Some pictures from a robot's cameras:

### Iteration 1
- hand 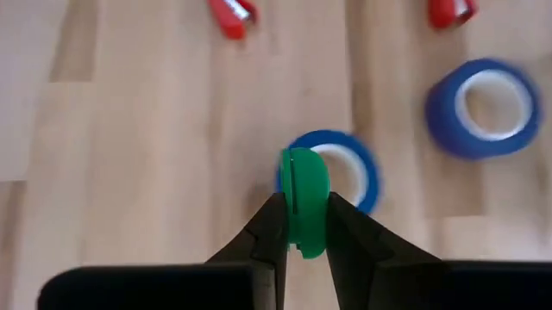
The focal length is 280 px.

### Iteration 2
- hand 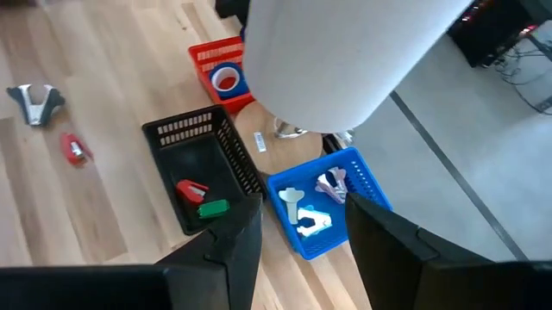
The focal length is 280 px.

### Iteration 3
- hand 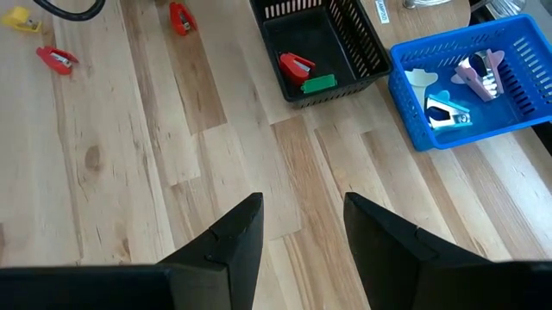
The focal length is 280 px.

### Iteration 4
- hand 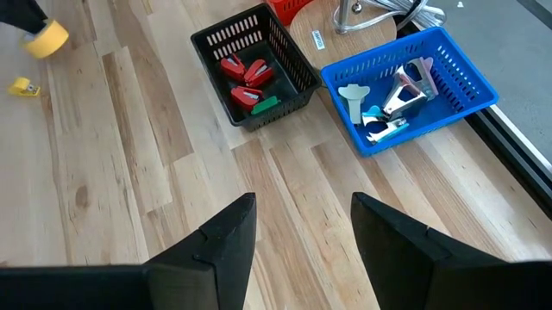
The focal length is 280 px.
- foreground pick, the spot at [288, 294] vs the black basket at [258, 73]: the spot at [288, 294]
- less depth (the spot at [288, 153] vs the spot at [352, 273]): the spot at [352, 273]
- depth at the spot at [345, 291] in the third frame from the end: 38.1 cm
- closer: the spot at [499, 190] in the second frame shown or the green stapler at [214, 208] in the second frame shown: the green stapler at [214, 208] in the second frame shown
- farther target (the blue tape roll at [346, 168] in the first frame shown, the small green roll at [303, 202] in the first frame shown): the blue tape roll
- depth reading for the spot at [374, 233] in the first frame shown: 7.1 cm
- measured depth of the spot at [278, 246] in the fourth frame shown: 30.7 cm
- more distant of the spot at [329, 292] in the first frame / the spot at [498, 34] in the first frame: the spot at [498, 34] in the first frame
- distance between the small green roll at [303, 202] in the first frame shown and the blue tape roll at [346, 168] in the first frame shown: 9.6 cm
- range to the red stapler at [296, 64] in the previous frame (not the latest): 31.7 cm
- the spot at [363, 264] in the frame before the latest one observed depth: 8.7 cm
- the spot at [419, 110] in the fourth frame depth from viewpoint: 33.7 cm
